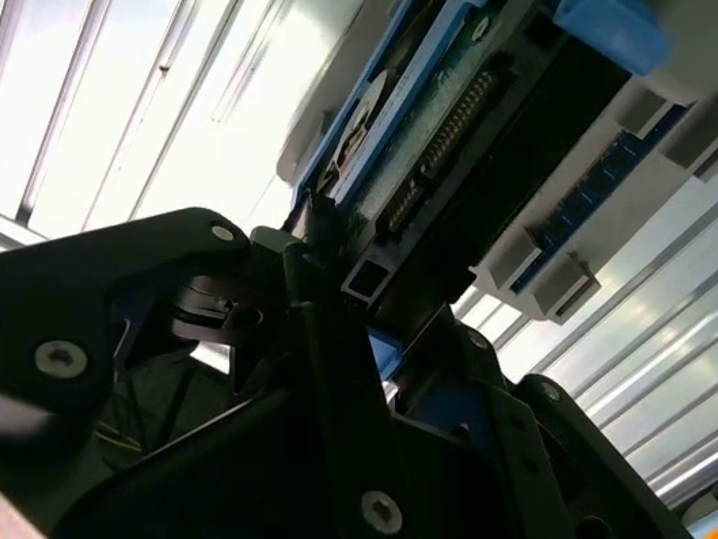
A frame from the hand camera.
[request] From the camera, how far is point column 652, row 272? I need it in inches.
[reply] 14.2
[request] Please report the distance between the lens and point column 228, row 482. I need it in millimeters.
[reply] 66
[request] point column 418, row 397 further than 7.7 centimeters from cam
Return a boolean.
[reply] true
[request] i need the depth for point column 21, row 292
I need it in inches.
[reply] 2.8
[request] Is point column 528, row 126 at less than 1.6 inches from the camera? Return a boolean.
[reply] false
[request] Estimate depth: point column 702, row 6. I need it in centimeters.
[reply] 15.0
